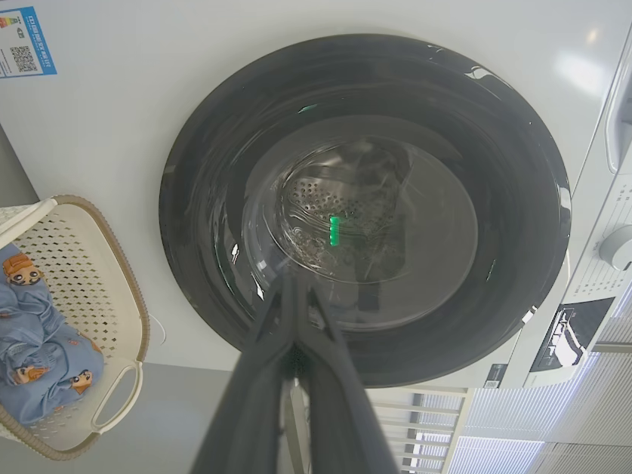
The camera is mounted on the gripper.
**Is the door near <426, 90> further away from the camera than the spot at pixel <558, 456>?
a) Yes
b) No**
b

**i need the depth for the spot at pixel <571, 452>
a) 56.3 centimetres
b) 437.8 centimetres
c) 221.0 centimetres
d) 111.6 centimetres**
c

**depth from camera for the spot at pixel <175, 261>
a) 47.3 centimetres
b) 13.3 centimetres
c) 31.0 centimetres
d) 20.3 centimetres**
a

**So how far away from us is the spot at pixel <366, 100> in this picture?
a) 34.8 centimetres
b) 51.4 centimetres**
a

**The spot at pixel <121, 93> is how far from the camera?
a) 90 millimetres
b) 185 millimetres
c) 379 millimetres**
c

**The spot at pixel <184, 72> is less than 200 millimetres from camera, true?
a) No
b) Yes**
a

